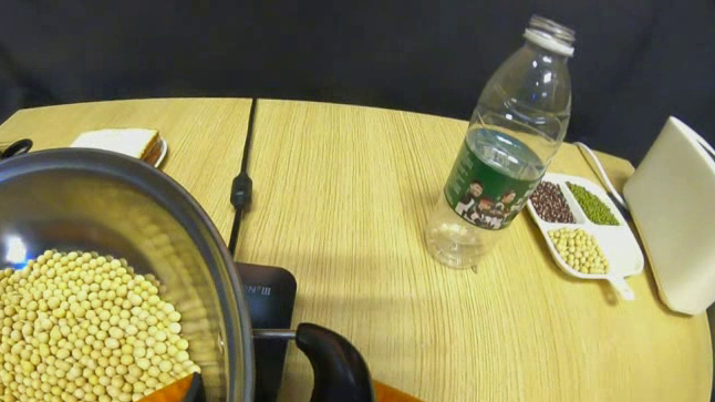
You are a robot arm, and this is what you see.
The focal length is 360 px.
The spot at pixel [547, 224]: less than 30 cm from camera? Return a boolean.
False

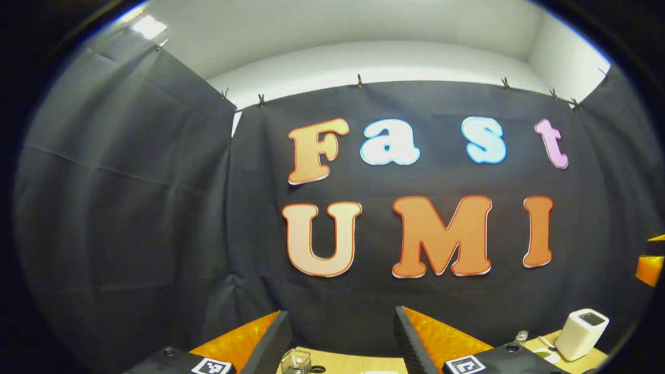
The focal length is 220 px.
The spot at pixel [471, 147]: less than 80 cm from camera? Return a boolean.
True

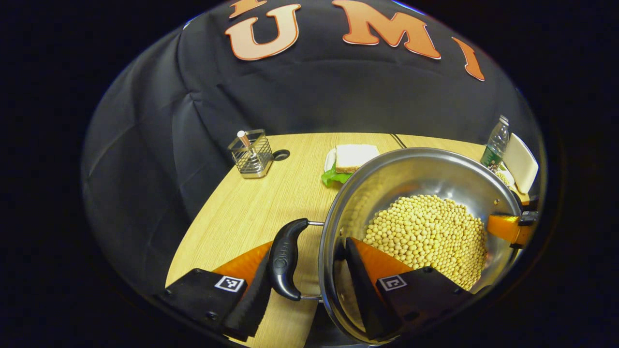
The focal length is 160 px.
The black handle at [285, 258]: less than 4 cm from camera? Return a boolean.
False

